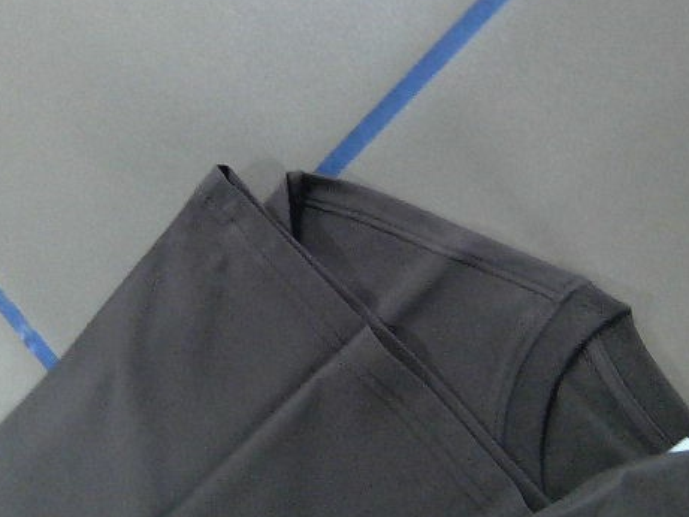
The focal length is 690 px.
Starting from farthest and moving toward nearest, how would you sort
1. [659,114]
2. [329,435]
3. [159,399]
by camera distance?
[159,399] > [329,435] > [659,114]

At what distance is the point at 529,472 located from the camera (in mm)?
305

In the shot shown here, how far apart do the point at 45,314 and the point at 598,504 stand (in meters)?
0.286

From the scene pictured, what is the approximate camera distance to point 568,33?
0.982 ft

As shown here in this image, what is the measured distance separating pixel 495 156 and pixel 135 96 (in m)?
0.181

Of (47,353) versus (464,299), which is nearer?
(464,299)

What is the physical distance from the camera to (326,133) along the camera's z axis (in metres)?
0.326

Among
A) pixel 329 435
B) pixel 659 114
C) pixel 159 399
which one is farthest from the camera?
pixel 159 399

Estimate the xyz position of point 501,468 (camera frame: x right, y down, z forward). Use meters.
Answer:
(0.070, 0.094, 0.308)

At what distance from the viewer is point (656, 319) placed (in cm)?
29.2

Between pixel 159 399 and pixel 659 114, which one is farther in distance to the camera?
pixel 159 399

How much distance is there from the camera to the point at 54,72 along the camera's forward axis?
364mm

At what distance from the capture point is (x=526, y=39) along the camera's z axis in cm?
30.4

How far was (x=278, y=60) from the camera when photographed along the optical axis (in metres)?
0.332

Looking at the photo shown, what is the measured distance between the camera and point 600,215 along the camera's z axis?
0.297 metres

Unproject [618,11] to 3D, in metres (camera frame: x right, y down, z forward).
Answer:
(0.113, -0.102, 0.294)

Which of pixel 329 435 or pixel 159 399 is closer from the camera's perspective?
pixel 329 435

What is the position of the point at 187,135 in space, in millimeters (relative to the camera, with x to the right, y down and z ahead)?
(-78, -61, 344)

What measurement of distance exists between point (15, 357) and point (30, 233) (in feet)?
0.226

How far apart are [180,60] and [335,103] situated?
0.084m

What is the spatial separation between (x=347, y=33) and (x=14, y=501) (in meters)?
0.306

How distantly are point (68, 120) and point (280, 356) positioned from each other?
0.168 metres

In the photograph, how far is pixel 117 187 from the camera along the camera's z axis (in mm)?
355
